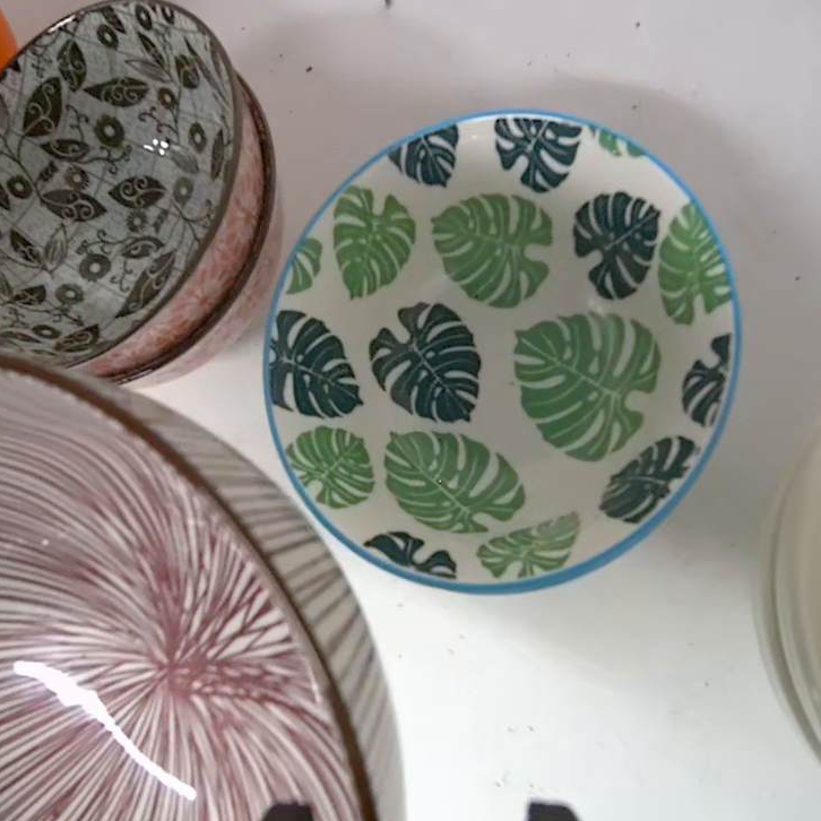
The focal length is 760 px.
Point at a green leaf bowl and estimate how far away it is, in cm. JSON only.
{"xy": [504, 319], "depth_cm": 24.4}
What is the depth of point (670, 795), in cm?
22.3
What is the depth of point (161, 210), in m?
0.281
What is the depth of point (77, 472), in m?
0.124
